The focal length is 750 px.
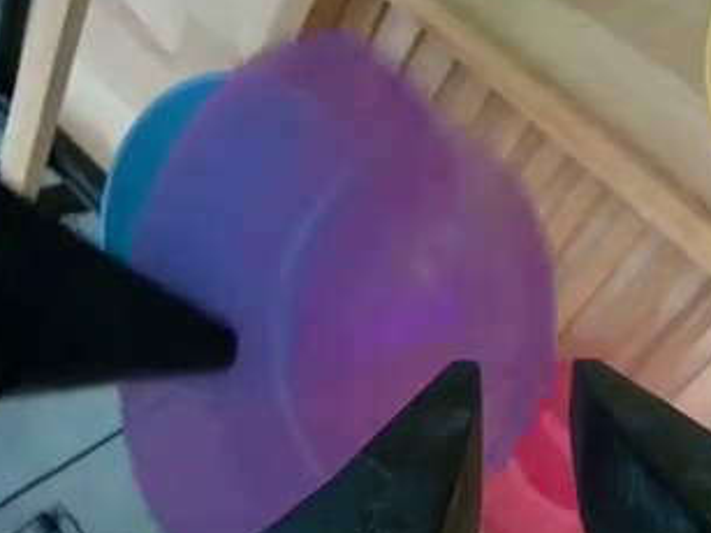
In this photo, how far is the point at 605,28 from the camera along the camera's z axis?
0.345m

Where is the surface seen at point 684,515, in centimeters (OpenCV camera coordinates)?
(2.9, 2.2, 6.3)

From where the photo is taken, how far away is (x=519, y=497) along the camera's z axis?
43.5 centimetres

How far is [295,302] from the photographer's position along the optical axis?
20.0 cm

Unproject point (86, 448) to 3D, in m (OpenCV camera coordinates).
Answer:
(-0.808, 0.557, 2.437)

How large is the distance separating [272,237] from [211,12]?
0.348m

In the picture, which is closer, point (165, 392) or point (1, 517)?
point (165, 392)

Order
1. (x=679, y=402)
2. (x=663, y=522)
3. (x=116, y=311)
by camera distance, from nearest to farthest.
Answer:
(x=663, y=522)
(x=116, y=311)
(x=679, y=402)

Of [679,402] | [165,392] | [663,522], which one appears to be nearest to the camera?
[663,522]

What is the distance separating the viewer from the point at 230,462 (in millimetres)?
213

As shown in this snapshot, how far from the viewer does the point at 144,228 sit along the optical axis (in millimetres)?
215

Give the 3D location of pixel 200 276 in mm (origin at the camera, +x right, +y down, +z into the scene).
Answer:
(-41, 3, 210)

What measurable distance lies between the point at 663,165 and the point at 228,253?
0.756ft

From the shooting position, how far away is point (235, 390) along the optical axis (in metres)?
0.213

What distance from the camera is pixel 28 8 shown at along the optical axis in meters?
0.630

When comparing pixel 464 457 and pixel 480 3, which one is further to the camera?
pixel 480 3

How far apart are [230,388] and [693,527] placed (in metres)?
0.164

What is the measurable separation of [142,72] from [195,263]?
389 millimetres

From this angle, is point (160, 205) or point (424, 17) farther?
point (424, 17)

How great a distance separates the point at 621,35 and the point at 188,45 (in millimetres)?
300

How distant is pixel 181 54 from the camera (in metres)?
0.530

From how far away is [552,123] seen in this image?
0.359m

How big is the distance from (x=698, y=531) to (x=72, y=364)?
0.509 ft
